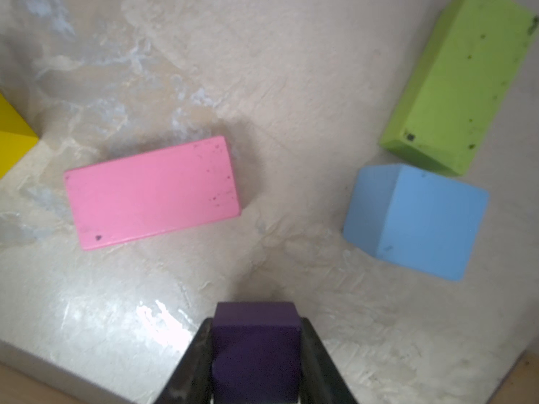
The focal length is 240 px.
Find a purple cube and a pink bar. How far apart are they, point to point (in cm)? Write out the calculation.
Purple cube: pixel (257, 358), depth ≈ 8.6 cm
Pink bar: pixel (152, 194), depth ≈ 9.1 cm
Difference in the image plane ≈ 6.7 cm
Depth difference = 9.1 − 8.6 = 0.5 cm
Total distance = √(difference in the image plane² + depth difference²) = √(6.7² + 0.5²) = 6.7 cm
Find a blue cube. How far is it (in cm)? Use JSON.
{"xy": [417, 219], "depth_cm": 7.9}
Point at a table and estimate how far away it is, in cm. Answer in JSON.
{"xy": [288, 96], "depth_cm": 10.5}
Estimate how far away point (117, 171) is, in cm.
9.0
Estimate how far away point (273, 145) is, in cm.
10.6
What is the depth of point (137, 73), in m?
0.103
